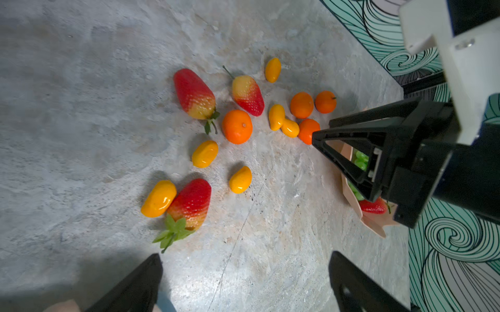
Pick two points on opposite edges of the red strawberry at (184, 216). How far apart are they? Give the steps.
Real size ~ 3.8 cm
Edge pixels: (169, 206), (199, 227)
Apparent size = sqrt((199 - 169)**2 + (227 - 206)**2) = 37 px
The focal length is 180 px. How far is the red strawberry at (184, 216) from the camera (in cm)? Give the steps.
Distance = focal length * real size / apparent size = 180 * 3.8 / 37 = 18.5 cm
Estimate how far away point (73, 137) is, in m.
0.163
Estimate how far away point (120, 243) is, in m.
0.176
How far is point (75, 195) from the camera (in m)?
0.161
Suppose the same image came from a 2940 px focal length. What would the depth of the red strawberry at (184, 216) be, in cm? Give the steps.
Distance = focal length * real size / apparent size = 2940 * 3.8 / 37 = 301.9 cm
